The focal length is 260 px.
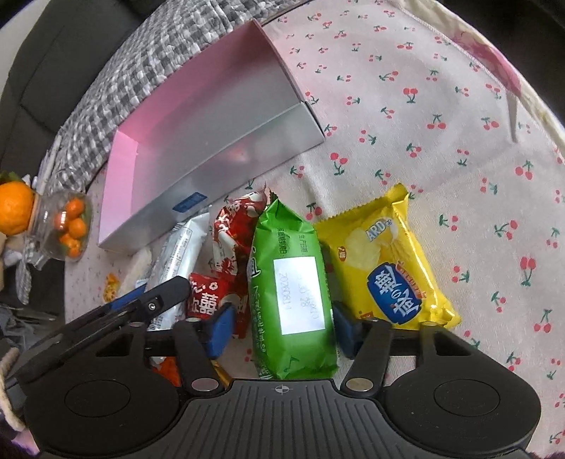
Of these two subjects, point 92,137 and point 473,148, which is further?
point 92,137

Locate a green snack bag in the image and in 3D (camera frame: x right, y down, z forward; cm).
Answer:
(290, 282), at (0.3, 1.9, 12.8)

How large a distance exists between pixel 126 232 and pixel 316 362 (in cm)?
21.2

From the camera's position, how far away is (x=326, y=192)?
0.18 m

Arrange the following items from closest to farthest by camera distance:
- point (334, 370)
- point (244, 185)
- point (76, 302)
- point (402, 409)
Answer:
point (402, 409)
point (334, 370)
point (244, 185)
point (76, 302)

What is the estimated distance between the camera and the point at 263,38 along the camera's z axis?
23.4cm

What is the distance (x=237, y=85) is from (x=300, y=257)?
0.23 metres

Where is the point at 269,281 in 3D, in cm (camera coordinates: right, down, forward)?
(-0.7, 1.8, 12.8)

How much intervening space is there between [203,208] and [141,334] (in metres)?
0.16

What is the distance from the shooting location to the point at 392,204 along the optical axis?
13.6cm

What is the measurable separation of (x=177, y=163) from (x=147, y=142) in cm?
10.3

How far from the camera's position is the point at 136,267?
24.8 centimetres

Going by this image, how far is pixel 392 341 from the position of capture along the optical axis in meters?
0.08

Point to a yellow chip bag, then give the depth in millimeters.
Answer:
(385, 268), 132 millimeters

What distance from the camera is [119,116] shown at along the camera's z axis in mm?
321

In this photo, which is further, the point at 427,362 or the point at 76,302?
the point at 76,302

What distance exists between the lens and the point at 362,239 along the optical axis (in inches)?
5.56

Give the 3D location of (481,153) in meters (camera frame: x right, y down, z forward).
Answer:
(0.133, -0.061, 0.132)

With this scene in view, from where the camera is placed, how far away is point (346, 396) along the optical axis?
0.05 meters
